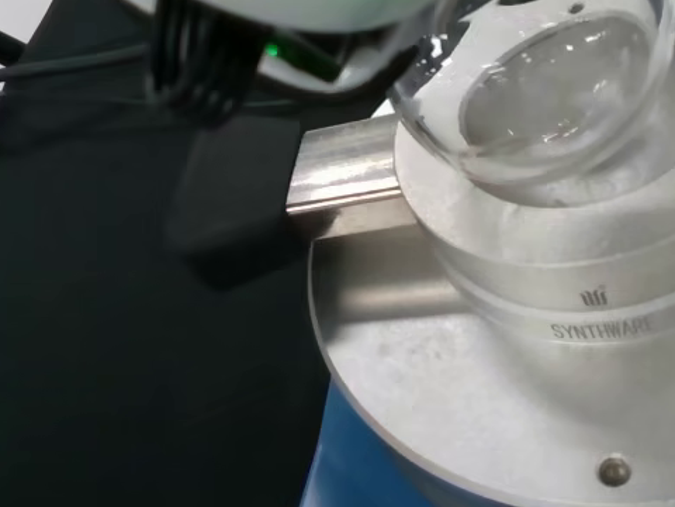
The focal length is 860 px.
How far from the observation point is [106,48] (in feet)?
1.615

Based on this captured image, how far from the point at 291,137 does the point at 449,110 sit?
63 millimetres

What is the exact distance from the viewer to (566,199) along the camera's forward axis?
158 mm

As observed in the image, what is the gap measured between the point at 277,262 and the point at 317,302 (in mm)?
14

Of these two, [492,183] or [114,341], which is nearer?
[492,183]

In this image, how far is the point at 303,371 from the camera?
0.998 ft

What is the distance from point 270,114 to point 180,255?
0.715 feet

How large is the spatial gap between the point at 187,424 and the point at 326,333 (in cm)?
13.1

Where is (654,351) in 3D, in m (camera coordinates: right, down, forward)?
(0.061, 0.019, 0.163)

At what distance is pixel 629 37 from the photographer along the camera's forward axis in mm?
139

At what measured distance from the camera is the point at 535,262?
154 mm

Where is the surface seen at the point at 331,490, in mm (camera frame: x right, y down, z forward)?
(-2, 59, 216)

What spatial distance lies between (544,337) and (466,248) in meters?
0.028

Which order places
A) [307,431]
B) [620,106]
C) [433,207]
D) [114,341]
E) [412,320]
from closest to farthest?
[620,106]
[433,207]
[412,320]
[307,431]
[114,341]

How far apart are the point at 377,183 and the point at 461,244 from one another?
0.030 metres

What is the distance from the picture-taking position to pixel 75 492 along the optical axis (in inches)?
12.33

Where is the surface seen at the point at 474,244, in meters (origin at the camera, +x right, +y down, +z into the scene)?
(0.026, -0.002, 0.162)

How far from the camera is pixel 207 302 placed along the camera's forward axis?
0.343m

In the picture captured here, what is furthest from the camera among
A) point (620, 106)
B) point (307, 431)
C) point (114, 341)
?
point (114, 341)

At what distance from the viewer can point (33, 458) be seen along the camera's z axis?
0.330 m

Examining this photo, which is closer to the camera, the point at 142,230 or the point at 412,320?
the point at 412,320

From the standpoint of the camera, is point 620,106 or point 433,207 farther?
point 433,207

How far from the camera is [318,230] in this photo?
7.69 inches
